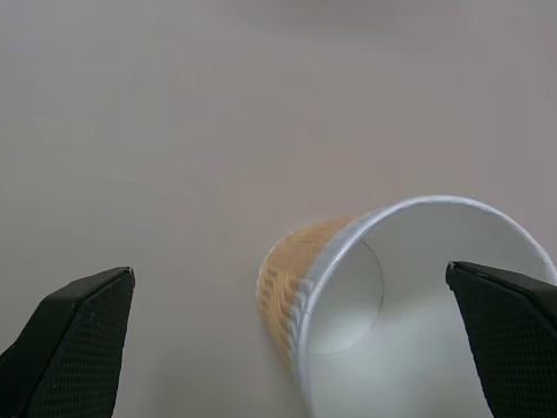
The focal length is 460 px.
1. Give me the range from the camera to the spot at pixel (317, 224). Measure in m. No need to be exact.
0.18 m.
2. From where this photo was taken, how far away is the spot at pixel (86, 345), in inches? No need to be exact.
3 in.
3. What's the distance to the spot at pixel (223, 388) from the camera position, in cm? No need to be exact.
17 cm.
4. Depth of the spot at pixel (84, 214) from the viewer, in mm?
160 mm.
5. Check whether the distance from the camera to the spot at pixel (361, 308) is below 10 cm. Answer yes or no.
No.
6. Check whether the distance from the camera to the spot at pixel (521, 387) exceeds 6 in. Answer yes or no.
No.
